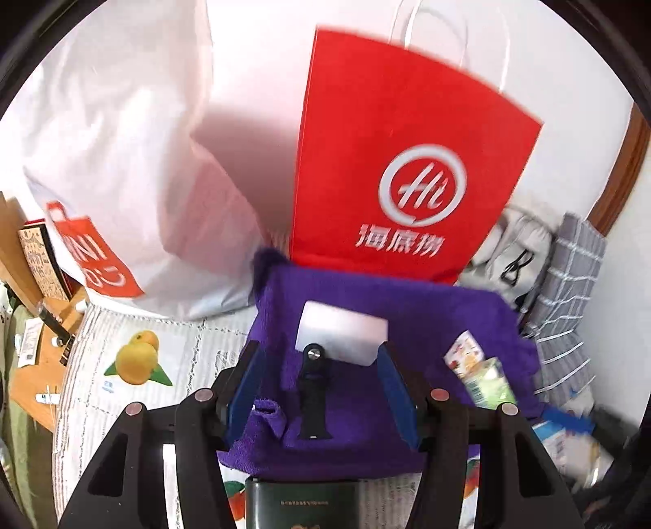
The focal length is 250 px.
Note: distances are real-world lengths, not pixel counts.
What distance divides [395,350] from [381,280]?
18.6 centimetres

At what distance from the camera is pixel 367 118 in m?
0.157

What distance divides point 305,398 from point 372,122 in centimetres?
24.2

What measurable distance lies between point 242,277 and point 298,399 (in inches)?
5.21

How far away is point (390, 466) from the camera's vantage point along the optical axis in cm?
16.2

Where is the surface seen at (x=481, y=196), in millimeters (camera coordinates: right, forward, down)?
(161, 204, -87)

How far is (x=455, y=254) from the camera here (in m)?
0.266

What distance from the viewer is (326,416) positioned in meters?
0.210

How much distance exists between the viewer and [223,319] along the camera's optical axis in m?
0.260

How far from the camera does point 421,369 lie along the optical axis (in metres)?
0.256

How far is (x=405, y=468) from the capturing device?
159 mm

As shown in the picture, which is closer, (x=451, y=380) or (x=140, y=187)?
(x=140, y=187)

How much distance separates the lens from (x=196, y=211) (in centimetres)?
15.5

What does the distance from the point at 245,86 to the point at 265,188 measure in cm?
14.5

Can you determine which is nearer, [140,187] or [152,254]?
[140,187]

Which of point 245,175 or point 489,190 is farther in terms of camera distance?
point 245,175

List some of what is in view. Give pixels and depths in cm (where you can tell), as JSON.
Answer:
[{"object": "red paper bag", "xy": [407, 163], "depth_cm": 18.4}, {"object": "tablecloth", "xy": [138, 366], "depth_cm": 20.1}, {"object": "purple towel", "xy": [407, 322], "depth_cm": 29.2}, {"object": "dark green box", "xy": [301, 505]}, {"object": "big white plastic bag", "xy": [122, 163], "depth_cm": 9.1}, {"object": "black strap", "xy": [311, 395], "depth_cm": 21.8}]

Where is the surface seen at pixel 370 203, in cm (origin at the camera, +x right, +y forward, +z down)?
(4.4, 21.7, -7.2)
